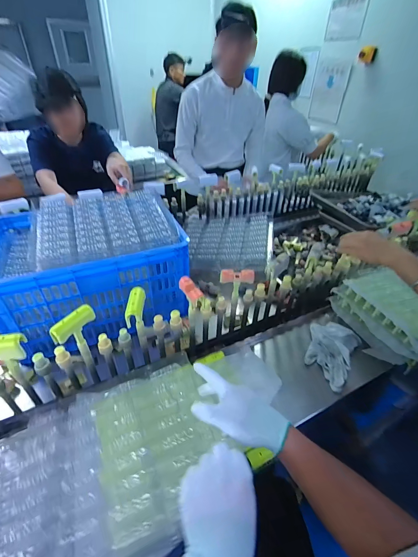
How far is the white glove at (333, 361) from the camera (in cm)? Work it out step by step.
Edges: (354, 332), (331, 390)
True span ≈ 17.2 cm
Apparent span = √((354 − 331)² + (390 − 332)²) = 62 px
Focal length ≈ 280 px
Depth = focal length × true span / apparent span = 280 × 17.2 / 62 = 77.7 cm
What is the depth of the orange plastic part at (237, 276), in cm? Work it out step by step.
Edges: (219, 276), (255, 277)
True span ≈ 8.0 cm
Apparent span = √((255 − 219)² + (277 − 276)²) = 36 px
Depth = focal length × true span / apparent span = 280 × 8.0 / 36 = 62.2 cm
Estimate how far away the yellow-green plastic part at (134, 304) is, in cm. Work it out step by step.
Edges: (135, 287), (130, 328)
True span ≈ 8.3 cm
Apparent span = √((135 − 130)² + (328 − 287)²) = 41 px
Depth = focal length × true span / apparent span = 280 × 8.3 / 41 = 56.7 cm
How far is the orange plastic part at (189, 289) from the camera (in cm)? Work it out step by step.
Edges: (180, 278), (199, 299)
True span ≈ 6.0 cm
Apparent span = √((199 − 180)² + (299 − 278)²) = 28 px
Depth = focal length × true span / apparent span = 280 × 6.0 / 28 = 60.0 cm
